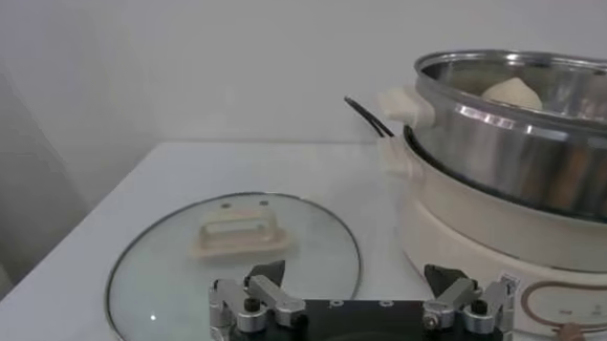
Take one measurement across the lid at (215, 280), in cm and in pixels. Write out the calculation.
Actual span ≈ 27.8 cm
Opposite edges: (117, 337), (334, 214)
Span in pixels = √((334 - 117)² + (337 - 214)²) = 249 px
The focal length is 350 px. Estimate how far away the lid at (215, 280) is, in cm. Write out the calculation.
Distance = focal length × actual span / span in pixels = 350 × 27.8 / 249 = 39.1 cm
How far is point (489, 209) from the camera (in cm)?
28.4
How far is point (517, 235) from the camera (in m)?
0.281
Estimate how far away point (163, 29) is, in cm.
57.3
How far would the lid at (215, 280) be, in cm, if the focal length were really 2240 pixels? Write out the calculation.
Distance = focal length × actual span / span in pixels = 2240 × 27.8 / 249 = 250.1 cm
